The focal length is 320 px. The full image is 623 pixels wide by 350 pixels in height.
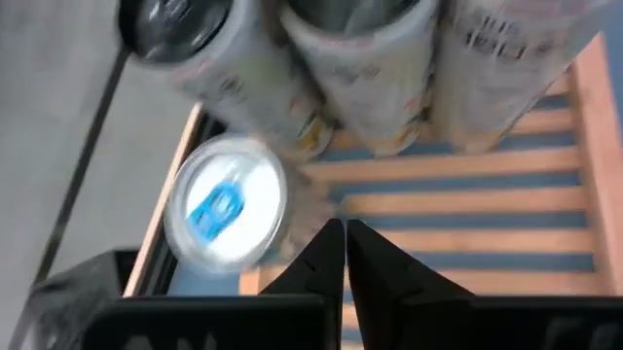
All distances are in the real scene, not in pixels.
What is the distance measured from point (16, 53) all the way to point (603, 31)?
2696 mm

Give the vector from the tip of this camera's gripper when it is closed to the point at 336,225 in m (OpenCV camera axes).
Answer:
(-0.003, -0.004, -0.010)

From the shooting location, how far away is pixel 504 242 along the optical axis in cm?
21.1

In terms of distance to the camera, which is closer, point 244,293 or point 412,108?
point 412,108

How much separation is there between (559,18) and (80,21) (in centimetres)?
234.0

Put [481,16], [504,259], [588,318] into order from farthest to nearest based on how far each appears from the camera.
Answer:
[504,259] → [481,16] → [588,318]

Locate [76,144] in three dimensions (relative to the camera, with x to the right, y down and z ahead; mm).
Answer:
(-1219, -170, 1595)

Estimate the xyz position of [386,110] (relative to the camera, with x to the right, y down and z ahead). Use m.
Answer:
(0.035, -0.033, 0.152)

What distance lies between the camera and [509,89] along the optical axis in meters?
0.128

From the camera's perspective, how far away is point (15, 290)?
1.525 m

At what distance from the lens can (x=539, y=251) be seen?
204 mm

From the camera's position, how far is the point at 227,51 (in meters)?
0.120

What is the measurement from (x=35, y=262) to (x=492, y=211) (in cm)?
201.8

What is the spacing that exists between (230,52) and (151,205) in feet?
4.719

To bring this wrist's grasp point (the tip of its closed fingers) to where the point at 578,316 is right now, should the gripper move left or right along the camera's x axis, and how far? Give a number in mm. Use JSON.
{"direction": "right", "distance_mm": 20}

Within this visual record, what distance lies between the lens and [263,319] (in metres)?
0.035

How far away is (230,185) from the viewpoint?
0.420 feet

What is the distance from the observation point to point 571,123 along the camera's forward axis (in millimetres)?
209

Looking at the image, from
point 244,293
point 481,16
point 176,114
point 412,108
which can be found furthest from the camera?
point 176,114

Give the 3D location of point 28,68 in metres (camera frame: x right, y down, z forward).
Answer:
(-1.679, -0.641, 1.831)

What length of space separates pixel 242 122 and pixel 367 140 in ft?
0.276

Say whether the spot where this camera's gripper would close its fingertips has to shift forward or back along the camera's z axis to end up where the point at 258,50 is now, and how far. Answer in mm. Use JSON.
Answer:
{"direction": "forward", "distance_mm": 21}

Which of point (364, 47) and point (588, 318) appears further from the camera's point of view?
point (364, 47)

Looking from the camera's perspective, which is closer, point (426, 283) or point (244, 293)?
point (426, 283)

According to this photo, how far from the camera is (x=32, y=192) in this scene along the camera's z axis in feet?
5.338

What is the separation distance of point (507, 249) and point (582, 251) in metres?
0.042

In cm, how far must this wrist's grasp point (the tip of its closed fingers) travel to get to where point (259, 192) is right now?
3.8
